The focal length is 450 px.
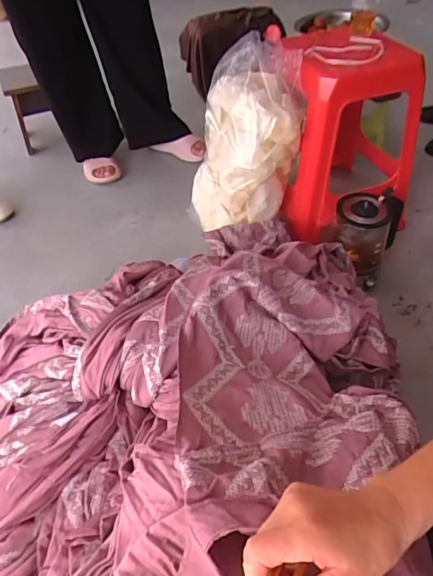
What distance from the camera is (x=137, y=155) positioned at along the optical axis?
1462mm

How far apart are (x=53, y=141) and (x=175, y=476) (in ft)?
4.317

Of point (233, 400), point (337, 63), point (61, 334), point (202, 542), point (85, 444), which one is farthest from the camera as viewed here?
point (337, 63)

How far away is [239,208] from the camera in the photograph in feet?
3.439

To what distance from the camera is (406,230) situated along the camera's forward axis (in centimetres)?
121.2

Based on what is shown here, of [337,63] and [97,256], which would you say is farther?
[97,256]

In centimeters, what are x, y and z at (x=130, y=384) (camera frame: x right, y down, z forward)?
(-11.8, 13.3, 62.2)

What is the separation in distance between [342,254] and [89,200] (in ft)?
2.504

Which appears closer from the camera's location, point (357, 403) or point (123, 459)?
point (357, 403)

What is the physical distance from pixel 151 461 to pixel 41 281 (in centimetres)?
79.9

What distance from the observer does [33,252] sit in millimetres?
1216

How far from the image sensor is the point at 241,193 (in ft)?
3.349

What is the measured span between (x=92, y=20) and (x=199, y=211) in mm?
568

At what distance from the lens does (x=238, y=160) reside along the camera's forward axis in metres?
1.002

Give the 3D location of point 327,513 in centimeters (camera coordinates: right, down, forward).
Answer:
(7.4, 15.0, 30.1)

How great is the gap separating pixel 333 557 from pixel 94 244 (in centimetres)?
105.9

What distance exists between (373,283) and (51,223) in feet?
2.809

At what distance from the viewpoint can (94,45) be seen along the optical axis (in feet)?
3.988

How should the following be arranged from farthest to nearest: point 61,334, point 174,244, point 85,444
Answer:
point 174,244, point 61,334, point 85,444

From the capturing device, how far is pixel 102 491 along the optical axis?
0.608 meters

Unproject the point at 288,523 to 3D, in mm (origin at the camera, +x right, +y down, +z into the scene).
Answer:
(48, 155, 299)

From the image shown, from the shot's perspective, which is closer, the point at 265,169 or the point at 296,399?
the point at 296,399

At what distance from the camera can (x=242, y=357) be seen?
2.019ft
